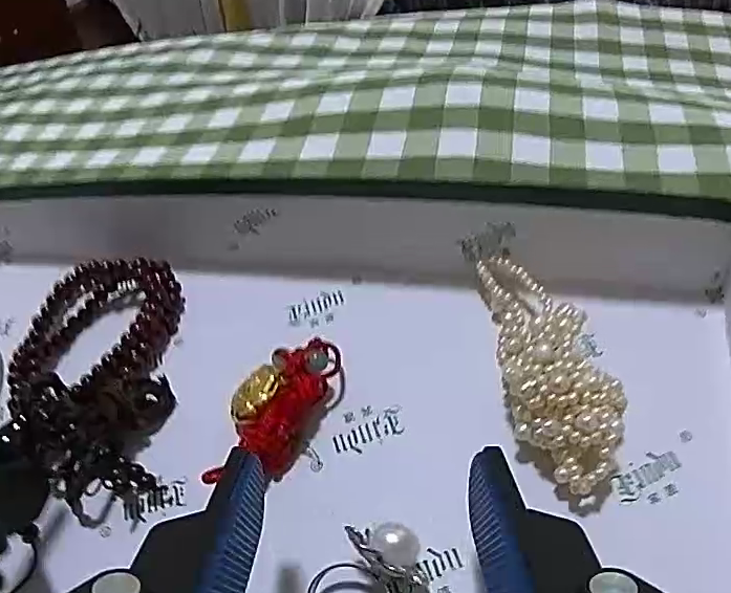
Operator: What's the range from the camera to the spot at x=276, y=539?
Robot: That's 5.8in.
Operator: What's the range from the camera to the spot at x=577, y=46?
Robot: That's 13.4in.
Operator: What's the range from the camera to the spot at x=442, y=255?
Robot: That's 7.6in.
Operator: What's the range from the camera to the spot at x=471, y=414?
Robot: That's 6.5in.
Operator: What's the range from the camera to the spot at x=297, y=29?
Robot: That's 15.7in.
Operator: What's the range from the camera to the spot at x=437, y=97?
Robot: That's 10.3in.
